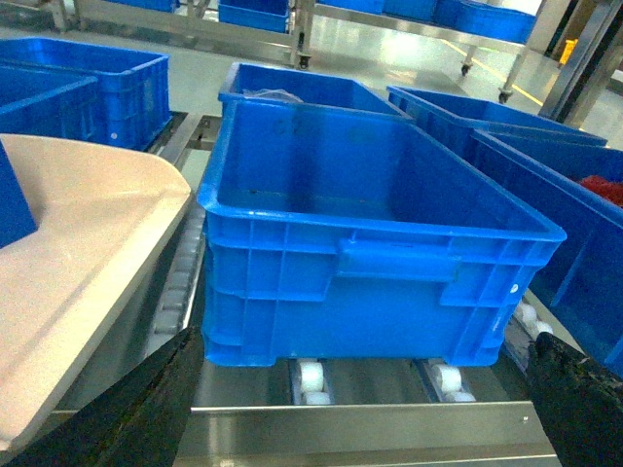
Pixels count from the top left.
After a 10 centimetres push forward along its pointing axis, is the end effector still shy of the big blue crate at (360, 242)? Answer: yes
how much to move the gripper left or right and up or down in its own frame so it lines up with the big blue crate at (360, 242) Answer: right 2.3 centimetres; down 9.0 centimetres
